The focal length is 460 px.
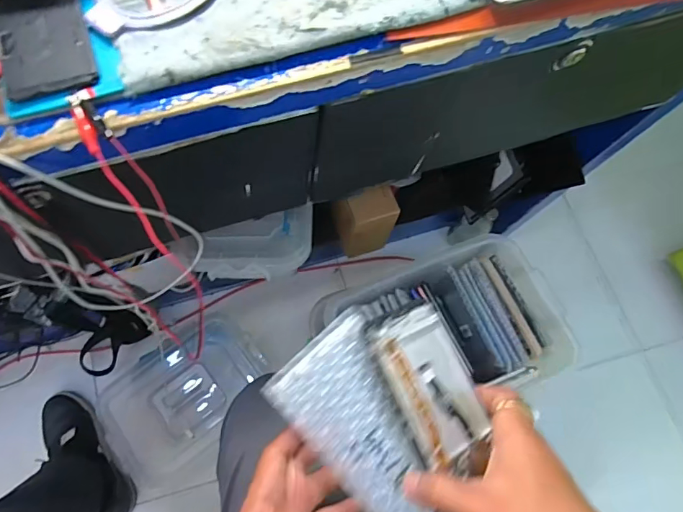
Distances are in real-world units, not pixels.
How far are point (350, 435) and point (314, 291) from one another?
76.7cm

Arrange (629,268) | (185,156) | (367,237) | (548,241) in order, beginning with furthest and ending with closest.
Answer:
(548,241) > (629,268) > (367,237) > (185,156)

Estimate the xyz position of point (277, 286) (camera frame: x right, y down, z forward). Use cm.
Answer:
(-16.0, 7.3, 109.5)

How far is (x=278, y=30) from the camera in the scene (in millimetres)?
322

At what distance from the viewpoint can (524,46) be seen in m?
0.387

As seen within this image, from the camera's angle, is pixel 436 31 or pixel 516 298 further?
pixel 516 298

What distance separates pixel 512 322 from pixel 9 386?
3.316 feet

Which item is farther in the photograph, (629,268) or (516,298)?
(629,268)

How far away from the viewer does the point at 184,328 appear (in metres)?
0.950

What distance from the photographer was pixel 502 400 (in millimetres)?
348

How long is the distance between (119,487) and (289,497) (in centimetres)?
76.7

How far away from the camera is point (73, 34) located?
11.87 inches

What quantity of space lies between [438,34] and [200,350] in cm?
76.0

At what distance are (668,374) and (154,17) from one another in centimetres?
124.9

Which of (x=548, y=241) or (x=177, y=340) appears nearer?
(x=177, y=340)

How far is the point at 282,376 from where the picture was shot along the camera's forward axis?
0.344 metres

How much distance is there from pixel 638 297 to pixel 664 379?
0.614 feet

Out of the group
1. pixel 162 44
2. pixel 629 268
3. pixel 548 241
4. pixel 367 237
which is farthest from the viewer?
pixel 548 241

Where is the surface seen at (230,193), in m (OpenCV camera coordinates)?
(-0.122, -0.067, 0.483)

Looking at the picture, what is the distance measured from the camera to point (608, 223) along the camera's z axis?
1278mm

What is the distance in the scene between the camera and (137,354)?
962mm

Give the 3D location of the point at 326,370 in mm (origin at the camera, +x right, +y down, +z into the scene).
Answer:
(-14, 88, 352)

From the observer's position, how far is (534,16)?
365mm
